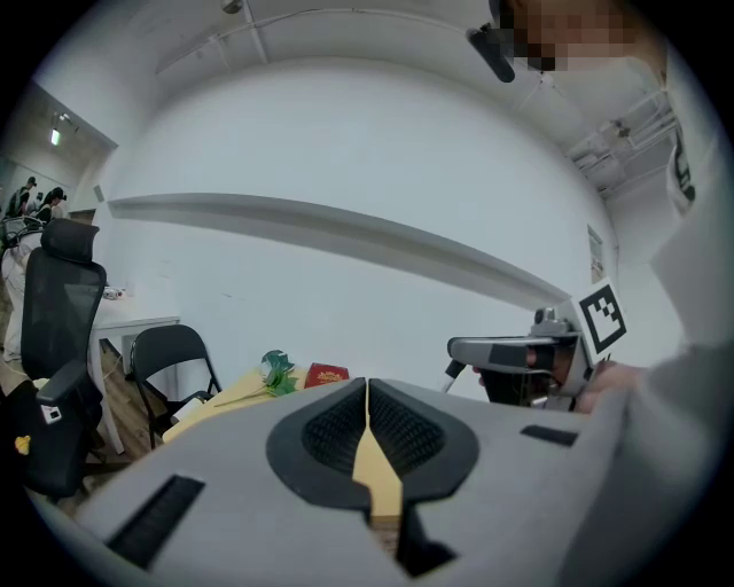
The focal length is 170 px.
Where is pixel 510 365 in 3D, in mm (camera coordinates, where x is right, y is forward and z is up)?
(133, 127, -67)

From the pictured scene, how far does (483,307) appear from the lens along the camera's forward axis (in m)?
0.884

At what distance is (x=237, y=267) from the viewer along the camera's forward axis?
2.640 ft

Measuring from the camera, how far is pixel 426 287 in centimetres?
86.0

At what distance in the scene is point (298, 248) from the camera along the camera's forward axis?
82.5cm

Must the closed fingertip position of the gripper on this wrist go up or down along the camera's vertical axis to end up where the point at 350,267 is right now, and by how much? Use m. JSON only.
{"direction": "up", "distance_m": 0.180}

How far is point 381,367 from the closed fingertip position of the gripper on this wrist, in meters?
0.803

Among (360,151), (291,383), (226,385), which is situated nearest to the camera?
(291,383)

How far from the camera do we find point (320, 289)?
82.8cm

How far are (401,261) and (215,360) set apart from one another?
120.7cm

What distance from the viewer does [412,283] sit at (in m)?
0.856

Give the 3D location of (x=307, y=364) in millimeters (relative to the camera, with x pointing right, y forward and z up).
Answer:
(-301, 817, -359)

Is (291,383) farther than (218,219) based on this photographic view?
No

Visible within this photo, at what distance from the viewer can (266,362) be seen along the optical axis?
2.040 feet

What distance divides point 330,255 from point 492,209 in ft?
2.811

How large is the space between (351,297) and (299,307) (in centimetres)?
26.2

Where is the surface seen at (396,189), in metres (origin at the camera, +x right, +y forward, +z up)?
(0.127, 0.690, 0.458)

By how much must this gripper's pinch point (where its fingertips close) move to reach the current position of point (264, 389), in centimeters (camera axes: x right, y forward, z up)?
(-37.7, 41.1, -29.1)

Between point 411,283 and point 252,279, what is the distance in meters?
0.822

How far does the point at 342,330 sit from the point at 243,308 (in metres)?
0.543

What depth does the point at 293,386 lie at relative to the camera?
530mm

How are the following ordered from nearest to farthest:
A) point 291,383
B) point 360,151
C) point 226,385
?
point 291,383 → point 360,151 → point 226,385

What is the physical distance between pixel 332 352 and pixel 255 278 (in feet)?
1.824

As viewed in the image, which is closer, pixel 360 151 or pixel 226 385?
pixel 360 151

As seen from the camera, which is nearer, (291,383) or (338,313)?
(291,383)

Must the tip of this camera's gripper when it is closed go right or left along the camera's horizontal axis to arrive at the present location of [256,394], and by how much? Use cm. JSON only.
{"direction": "left", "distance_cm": 39.5}

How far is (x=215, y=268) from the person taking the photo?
2.612 ft
